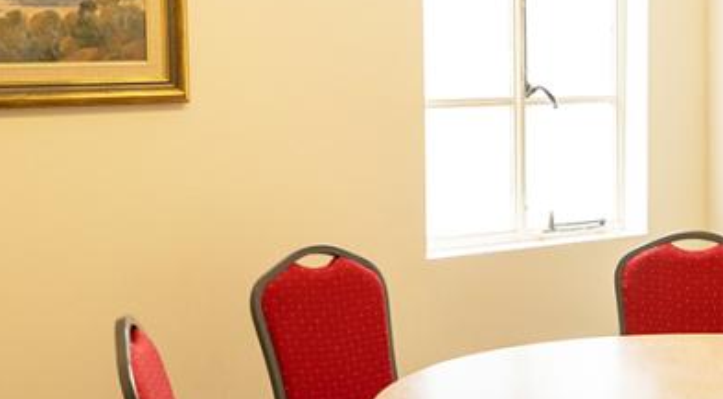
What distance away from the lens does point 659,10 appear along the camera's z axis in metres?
4.91

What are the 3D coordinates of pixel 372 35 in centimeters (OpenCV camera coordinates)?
(4, -49, 426)

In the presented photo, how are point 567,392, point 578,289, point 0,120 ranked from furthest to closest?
point 578,289 > point 0,120 > point 567,392

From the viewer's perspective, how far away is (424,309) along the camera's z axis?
4.41 m

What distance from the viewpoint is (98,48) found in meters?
3.87

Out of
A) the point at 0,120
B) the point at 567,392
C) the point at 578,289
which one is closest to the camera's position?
the point at 567,392

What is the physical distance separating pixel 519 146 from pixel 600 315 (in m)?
0.65

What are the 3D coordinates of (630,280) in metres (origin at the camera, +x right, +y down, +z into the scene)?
(0.75, 0.23, 3.87)

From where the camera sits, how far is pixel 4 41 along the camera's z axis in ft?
12.3

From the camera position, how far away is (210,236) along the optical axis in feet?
13.3

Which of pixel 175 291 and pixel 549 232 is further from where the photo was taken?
pixel 549 232

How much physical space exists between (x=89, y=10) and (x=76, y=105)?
0.26 metres

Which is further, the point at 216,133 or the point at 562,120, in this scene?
the point at 562,120

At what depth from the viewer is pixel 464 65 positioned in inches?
184

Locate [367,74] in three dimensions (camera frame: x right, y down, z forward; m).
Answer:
(0.02, -0.38, 4.26)

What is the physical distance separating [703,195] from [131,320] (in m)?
3.00

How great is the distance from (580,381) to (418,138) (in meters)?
1.54

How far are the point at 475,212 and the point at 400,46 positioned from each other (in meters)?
0.70

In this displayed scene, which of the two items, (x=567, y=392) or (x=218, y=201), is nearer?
(x=567, y=392)

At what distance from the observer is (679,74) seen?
196 inches

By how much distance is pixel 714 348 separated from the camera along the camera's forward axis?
10.7ft

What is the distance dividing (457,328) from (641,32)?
50.9 inches

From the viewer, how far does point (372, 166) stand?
14.1ft
